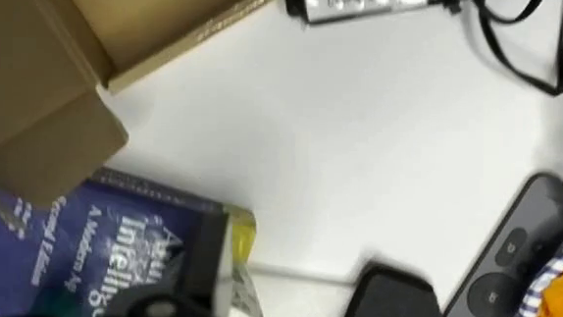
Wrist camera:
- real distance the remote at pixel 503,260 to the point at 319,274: 0.13 m
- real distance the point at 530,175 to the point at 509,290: 0.09 m
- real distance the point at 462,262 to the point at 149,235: 0.23 m
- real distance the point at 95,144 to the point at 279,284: 0.18 m
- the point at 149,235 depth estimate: 0.46 m
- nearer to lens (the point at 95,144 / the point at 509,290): the point at 95,144
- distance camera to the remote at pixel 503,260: 0.52 m
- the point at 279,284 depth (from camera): 0.52 m
